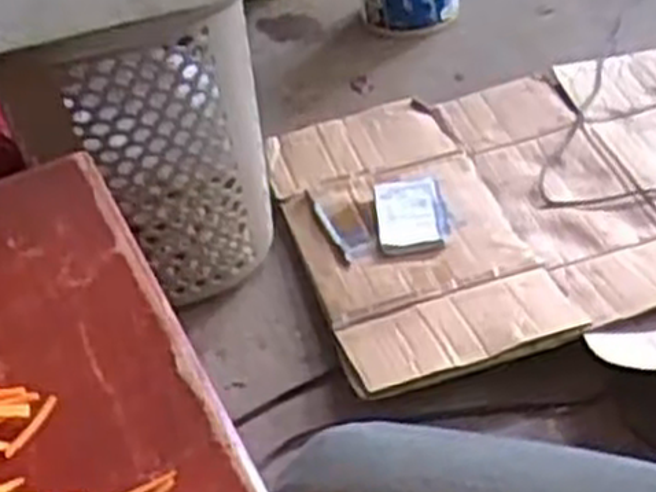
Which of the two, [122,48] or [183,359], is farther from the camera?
[122,48]

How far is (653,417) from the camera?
112.0cm

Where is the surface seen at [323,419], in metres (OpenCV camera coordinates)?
(-0.004, 0.196, 1.187)

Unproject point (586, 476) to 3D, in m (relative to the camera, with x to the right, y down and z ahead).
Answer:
(0.140, 0.124, 0.555)

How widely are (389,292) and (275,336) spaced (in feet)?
0.490

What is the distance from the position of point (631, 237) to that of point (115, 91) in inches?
25.45

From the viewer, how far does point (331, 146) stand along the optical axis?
150.7 cm

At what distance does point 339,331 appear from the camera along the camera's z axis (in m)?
1.241

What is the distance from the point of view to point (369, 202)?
54.99 inches

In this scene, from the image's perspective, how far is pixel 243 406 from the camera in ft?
3.954

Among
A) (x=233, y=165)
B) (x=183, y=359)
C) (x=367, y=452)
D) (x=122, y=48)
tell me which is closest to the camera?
(x=367, y=452)

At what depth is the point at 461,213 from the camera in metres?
1.382

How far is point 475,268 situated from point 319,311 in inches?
7.86

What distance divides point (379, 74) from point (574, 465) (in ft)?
3.749

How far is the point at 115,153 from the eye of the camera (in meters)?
1.149

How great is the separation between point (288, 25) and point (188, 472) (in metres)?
1.245

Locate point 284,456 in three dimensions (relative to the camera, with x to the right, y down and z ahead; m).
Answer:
(-0.046, 0.228, 1.141)

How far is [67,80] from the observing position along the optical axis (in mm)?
1084

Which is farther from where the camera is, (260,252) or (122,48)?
(260,252)

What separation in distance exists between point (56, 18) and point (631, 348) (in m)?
0.690

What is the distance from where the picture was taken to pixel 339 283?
51.32 inches

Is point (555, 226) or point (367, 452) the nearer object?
point (367, 452)

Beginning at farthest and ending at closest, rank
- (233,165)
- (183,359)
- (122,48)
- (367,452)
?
(233,165) → (122,48) → (183,359) → (367,452)
